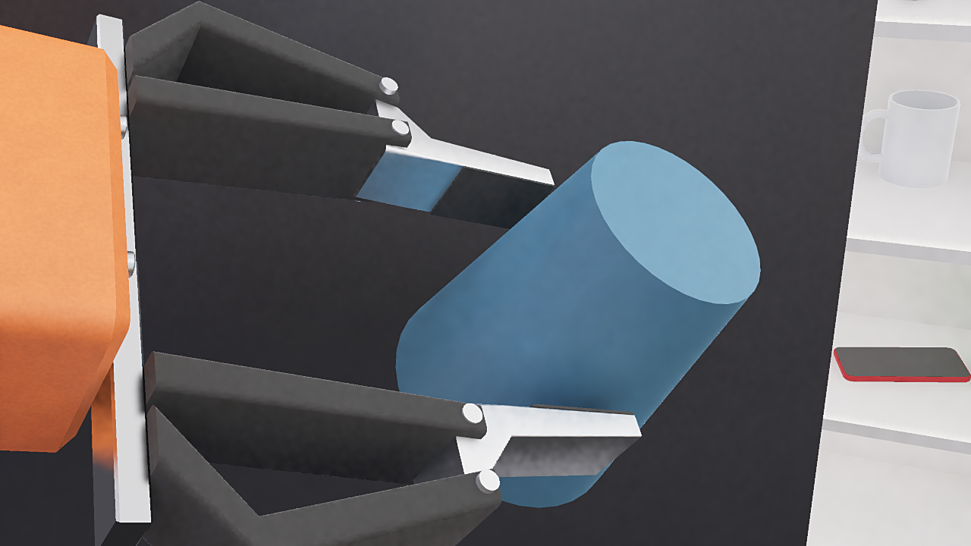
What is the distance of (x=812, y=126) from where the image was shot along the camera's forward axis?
1.789 feet

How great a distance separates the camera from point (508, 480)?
0.901 feet

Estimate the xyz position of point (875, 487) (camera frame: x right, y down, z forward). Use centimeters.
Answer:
(56.3, 31.0, 156.7)

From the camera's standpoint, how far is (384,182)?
273 millimetres

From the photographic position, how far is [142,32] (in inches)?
9.50

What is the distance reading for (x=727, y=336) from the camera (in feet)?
1.916

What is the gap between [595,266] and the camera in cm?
24.0

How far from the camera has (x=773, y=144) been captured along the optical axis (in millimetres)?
541

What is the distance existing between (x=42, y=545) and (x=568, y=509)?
0.268m

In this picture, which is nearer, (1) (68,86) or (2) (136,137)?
(1) (68,86)

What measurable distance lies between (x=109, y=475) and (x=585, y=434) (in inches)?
3.99

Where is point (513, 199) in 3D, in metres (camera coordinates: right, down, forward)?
(0.008, -0.020, 0.289)

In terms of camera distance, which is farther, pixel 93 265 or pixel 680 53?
pixel 680 53

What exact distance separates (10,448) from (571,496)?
0.144 metres

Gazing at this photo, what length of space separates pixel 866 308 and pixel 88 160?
1462mm

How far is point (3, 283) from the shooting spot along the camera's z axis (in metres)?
0.172

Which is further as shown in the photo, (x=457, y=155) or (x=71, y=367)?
(x=457, y=155)
